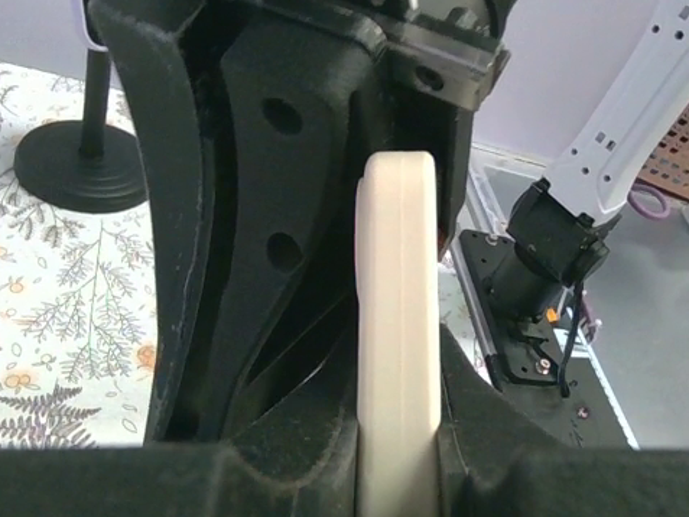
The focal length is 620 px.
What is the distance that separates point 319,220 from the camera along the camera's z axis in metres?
0.121

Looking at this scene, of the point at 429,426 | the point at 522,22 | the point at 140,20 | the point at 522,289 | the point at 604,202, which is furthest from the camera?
the point at 522,22

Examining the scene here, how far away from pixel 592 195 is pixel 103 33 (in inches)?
17.32

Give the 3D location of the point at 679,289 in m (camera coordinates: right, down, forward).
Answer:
(0.435, 0.041, 0.762)

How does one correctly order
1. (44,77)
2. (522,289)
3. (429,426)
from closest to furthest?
(429,426) < (522,289) < (44,77)

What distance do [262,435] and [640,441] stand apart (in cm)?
55.8

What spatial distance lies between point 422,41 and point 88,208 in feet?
1.577

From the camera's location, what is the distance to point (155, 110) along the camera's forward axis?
125 millimetres

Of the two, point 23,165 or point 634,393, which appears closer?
point 23,165

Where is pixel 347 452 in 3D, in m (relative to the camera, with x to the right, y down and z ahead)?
(0.001, 0.024, 0.078)

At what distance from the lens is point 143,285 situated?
1.633ft

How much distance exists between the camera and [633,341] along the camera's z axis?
2.128 ft

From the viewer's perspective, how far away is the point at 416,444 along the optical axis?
85mm

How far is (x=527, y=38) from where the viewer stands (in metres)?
0.763

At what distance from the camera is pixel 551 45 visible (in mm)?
771

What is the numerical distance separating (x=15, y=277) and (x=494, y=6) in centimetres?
42.3

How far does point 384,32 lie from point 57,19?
0.700m

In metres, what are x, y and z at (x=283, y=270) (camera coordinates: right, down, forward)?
(-0.012, 0.003, 0.132)

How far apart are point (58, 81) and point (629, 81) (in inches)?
21.32

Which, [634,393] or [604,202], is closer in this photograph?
[604,202]

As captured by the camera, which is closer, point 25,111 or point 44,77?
point 25,111

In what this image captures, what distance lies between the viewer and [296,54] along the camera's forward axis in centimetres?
10.2

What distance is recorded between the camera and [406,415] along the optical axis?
8.6 centimetres
